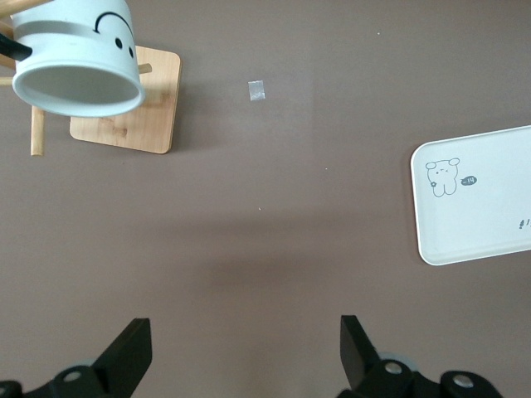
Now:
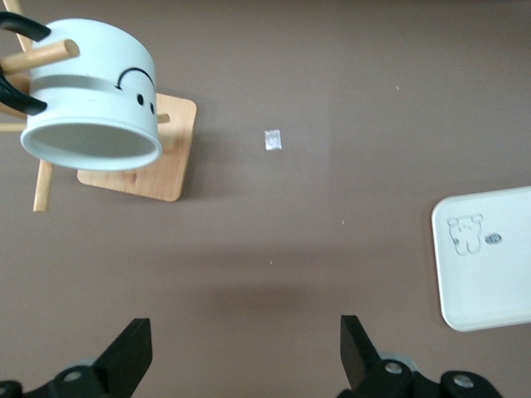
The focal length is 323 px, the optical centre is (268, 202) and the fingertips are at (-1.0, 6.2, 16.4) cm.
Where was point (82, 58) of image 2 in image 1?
[59, 3]
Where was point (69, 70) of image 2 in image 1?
[48, 15]
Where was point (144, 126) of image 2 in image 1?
[125, 68]
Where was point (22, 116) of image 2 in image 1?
[11, 62]
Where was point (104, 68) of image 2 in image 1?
[81, 13]
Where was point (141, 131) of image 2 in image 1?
[121, 72]
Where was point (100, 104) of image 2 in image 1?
[81, 47]
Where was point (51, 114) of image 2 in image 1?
[37, 58]
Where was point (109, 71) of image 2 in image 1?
[86, 16]
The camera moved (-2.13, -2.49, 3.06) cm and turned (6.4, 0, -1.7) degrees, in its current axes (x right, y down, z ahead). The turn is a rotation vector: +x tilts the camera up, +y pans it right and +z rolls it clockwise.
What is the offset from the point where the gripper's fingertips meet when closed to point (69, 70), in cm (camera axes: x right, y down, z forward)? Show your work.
Match in image 1: (48, 15)
Lens distortion: small
Corrected for the turn = (48, 15) rotated by (-6.4, 0, 1.7) degrees = (65, 54)
Shift in y = 54 - 70 = -16 px
Pixels from centre = 54 - 202 = -148 px
Depth = (focal length * move down - pixels from centre * move ahead) / shift = (323 * (-2.49) - (-148) * 3.06) / (-16) = (-804.27 - (-452.88)) / (-16) = -351.39 / (-16) = 22.0 cm
Right of the camera ~ -13.8 cm
Down from the camera ~ -9.1 cm
Offset = (right, down, depth) - fingertips = (-13.8, -9.1, 22.0) - (-1.0, 6.2, 16.4) = (-12.8, -15.3, 5.6) cm
Between the fingers? no
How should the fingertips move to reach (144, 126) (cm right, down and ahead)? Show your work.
Match in image 1: (125, 68)
Lens distortion: small
Corrected for the turn = (125, 68) rotated by (-6.4, 0, 1.7) degrees = (134, 105)
Shift in y = 105 - 126 = -21 px
Pixels from centre = 105 - 202 = -97 px
Depth = (focal length * move down - pixels from centre * move ahead) / shift = (323 * (-2.49) - (-97) * 3.06) / (-21) = (-804.27 - (-296.82)) / (-21) = -507.45 / (-21) = 24.2 cm
Right of the camera = (x - centre x) * depth / focal length = (144 - 268) * 24.2 / 323 = -9.3 cm
Down from the camera = (y - centre y) * depth / focal length = (126 - 202) * 24.2 / 323 = -5.7 cm
Offset = (right, down, depth) - fingertips = (-9.3, -5.7, 24.2) - (-1.0, 6.2, 16.4) = (-8.3, -11.9, 7.8) cm
Between the fingers? no
